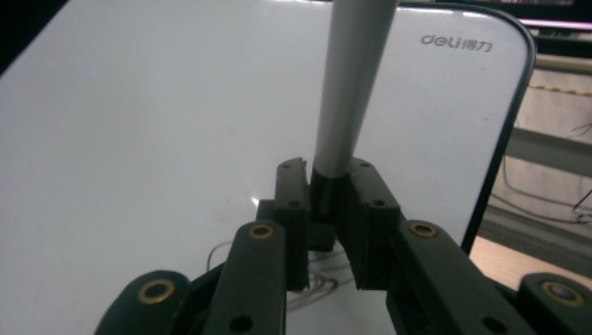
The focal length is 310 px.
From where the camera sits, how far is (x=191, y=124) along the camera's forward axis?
0.572 ft

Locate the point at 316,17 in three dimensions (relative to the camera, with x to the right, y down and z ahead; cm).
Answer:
(1.2, -8.9, 17.9)

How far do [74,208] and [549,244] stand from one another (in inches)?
63.10

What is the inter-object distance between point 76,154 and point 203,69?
0.323ft

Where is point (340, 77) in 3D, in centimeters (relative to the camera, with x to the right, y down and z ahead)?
(1.0, -1.9, 6.5)

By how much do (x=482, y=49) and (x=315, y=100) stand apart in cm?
7.7

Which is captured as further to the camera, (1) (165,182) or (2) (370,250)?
(1) (165,182)

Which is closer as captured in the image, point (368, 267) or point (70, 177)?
point (368, 267)

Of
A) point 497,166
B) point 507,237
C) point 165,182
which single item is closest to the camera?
point 497,166

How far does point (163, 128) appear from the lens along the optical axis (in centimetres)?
18.0

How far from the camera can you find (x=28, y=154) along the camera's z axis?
210 mm

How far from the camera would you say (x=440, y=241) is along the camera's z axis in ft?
0.220

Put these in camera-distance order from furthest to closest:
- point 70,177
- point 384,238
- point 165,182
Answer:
point 70,177 > point 165,182 > point 384,238

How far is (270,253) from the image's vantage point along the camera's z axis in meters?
0.064

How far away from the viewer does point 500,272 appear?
0.317m

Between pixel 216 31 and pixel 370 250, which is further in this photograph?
pixel 216 31

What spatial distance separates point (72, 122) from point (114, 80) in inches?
1.60

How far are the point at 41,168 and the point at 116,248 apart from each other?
0.328ft

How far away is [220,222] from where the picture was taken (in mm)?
140

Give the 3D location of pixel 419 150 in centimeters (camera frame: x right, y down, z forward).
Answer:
(5.1, -0.7, 12.5)

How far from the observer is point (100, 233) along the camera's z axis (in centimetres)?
15.9

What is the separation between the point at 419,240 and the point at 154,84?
0.191m

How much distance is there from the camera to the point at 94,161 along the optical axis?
7.29 inches
